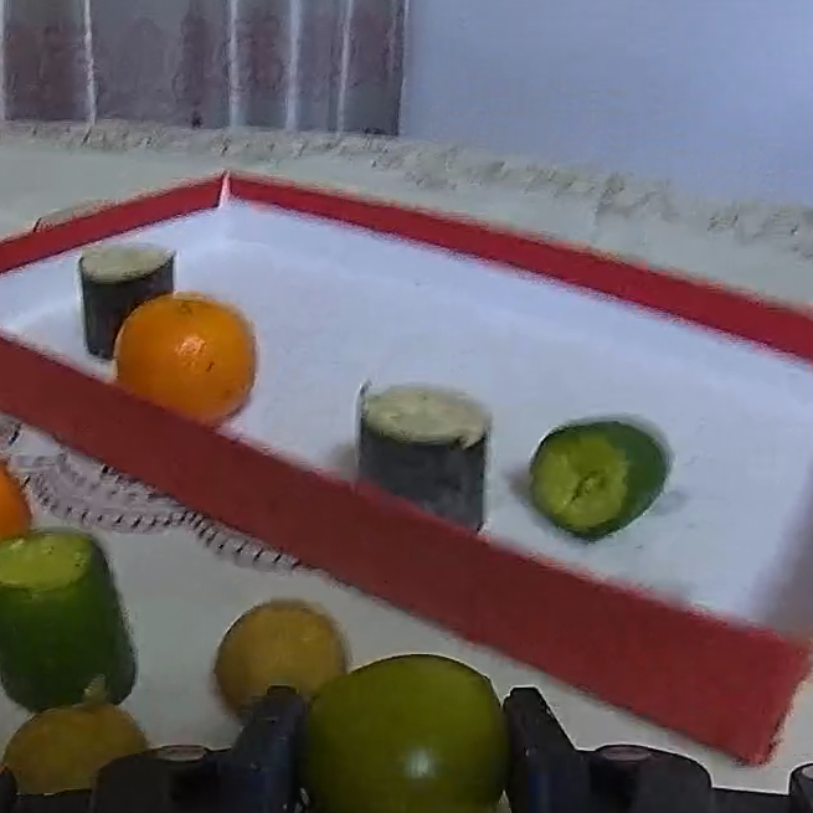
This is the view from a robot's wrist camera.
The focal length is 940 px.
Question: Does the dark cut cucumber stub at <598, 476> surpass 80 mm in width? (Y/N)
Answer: N

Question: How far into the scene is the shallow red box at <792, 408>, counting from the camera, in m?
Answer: Roughly 0.318 m

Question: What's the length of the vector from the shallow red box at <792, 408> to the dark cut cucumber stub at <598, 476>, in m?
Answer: Roughly 0.123 m

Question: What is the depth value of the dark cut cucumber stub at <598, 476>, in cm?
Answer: Roughly 23.9 cm

